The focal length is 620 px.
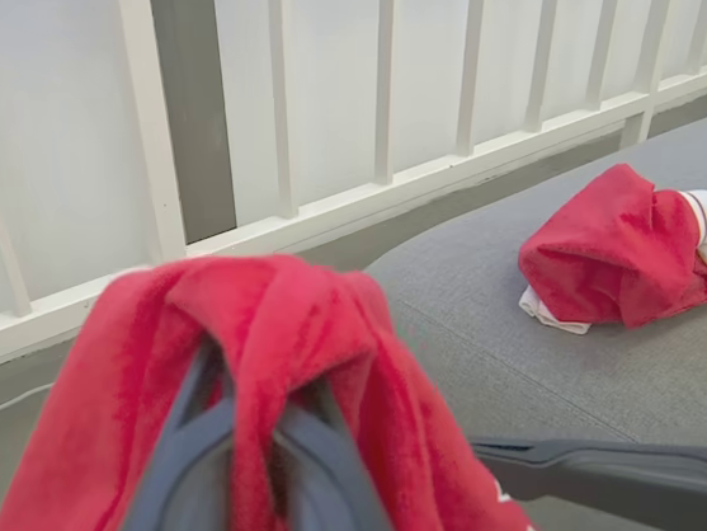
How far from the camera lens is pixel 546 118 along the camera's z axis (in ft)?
4.612

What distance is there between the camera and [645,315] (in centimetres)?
49.2

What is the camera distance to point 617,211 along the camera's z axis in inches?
19.79

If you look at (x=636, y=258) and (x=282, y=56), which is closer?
(x=636, y=258)

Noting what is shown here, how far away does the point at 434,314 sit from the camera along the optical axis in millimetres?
604

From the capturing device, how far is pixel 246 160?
3.538 feet

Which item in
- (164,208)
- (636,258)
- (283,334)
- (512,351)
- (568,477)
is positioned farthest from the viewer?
(164,208)

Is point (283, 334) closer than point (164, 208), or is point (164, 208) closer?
point (283, 334)

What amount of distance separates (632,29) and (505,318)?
1.140 meters

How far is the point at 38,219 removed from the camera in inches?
35.53

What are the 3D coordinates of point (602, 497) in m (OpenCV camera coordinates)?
(0.057, 0.054, 0.154)

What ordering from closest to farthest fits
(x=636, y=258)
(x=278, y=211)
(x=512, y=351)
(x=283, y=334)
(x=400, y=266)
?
(x=283, y=334) → (x=636, y=258) → (x=512, y=351) → (x=400, y=266) → (x=278, y=211)

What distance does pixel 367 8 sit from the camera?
3.802 ft

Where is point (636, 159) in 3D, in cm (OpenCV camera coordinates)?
(34.3, -13.0, 84.6)

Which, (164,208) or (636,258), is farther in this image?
(164,208)

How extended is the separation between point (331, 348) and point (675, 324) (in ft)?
1.729

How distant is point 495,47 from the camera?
1.262m

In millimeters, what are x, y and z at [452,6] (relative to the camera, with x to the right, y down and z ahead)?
(185, -501, 1278)

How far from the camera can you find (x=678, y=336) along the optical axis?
0.535m

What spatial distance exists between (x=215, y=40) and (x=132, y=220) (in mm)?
321

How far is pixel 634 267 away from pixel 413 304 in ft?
0.669

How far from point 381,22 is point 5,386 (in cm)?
77.3

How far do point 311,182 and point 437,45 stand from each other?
14.51 inches
